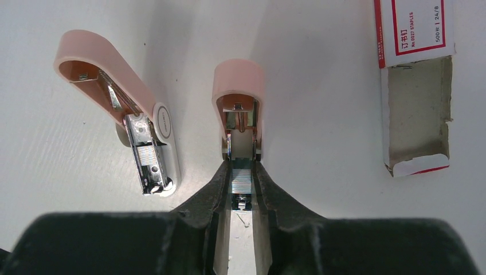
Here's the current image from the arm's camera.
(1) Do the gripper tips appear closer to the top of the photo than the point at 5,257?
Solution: Yes.
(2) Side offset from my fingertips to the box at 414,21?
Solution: 97 mm right.
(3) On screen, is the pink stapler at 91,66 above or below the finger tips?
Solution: Above.
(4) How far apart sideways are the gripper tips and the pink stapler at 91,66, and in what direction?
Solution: 64 mm left.
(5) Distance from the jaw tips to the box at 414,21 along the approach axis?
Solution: About 56 mm.
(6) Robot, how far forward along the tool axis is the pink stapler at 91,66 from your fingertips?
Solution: About 10 mm.
